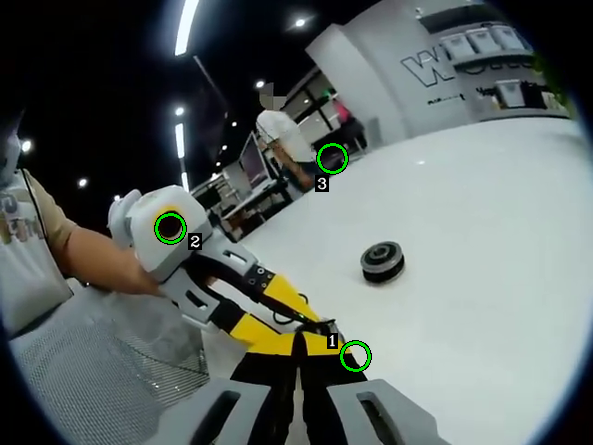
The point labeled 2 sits 5.3 in from the camera.
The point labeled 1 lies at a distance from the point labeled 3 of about 85.9 in.
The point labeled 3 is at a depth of 80.8 in.
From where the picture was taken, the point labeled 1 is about 4.4 in away.
